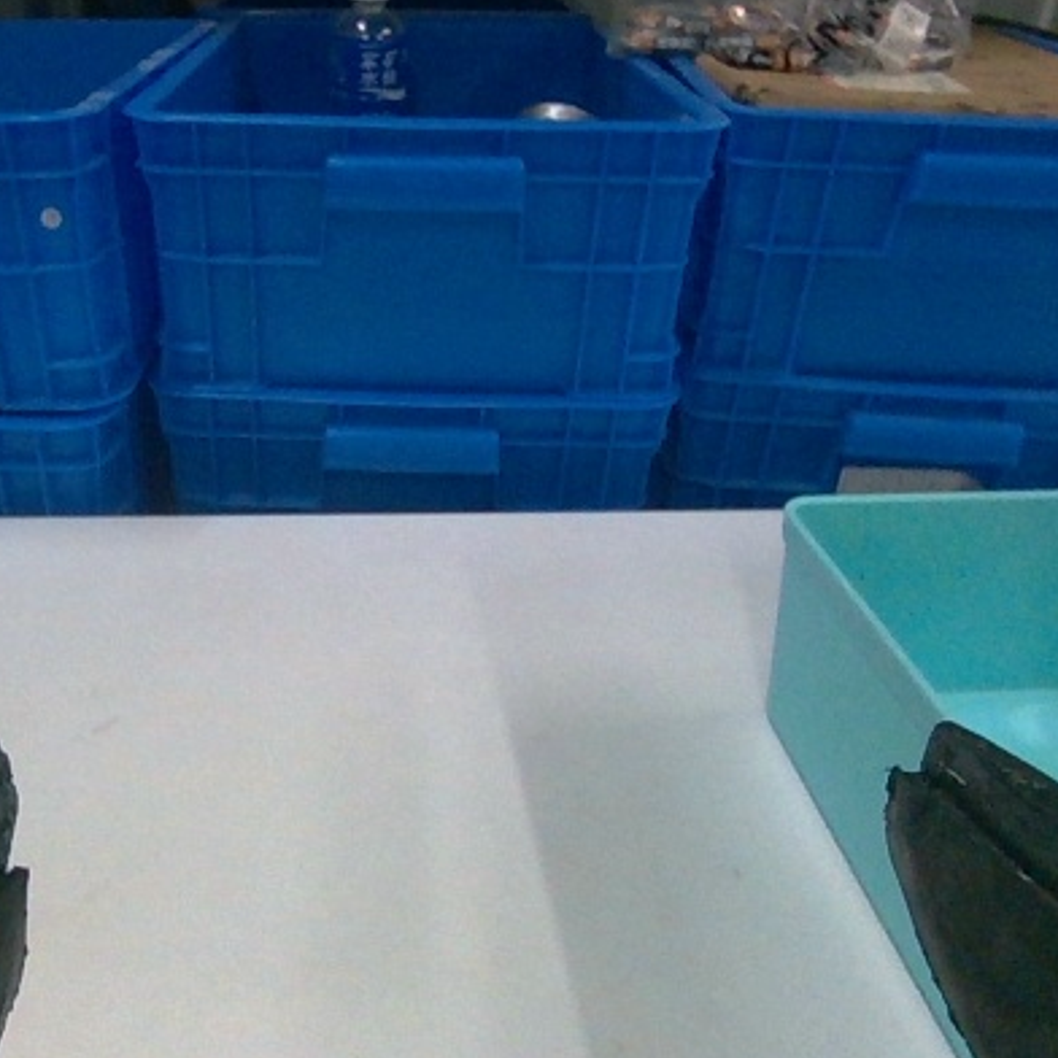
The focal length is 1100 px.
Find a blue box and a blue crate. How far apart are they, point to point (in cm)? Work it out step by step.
Blue box: pixel (892, 249), depth ≈ 61.5 cm
Blue crate: pixel (470, 249), depth ≈ 58.4 cm
Gap across the image ≈ 24.1 cm
Depth gap = 61.5 − 58.4 = 3.1 cm
Distance = √(gap across the image² + depth gap²) = √(24.1² + 3.1²) = 24.3 cm
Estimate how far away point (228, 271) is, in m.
0.595
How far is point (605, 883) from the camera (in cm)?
39.0
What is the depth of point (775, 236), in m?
0.616
